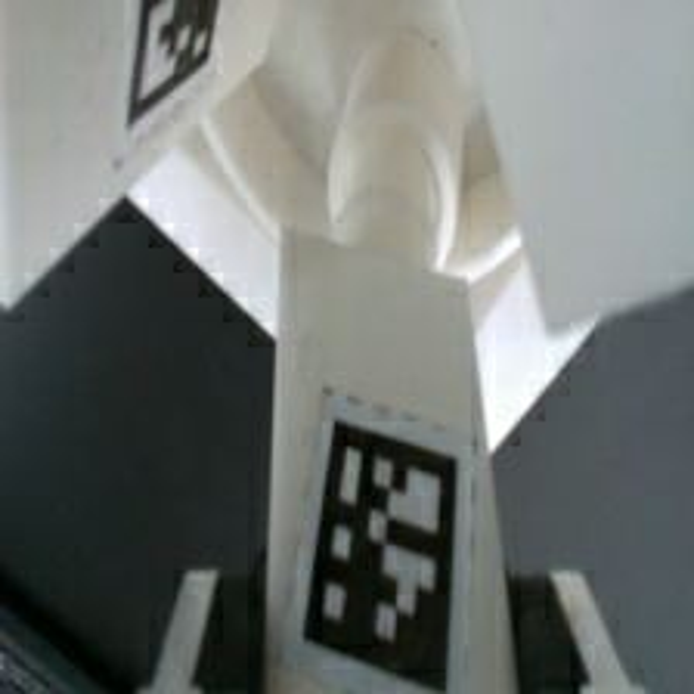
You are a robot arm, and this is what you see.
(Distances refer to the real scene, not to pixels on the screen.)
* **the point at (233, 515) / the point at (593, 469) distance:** 7 in
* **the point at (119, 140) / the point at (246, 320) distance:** 5 in
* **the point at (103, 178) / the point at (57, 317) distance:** 7 in
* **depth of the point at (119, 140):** 3 in
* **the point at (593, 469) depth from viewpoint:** 7 in
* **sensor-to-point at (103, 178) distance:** 3 in
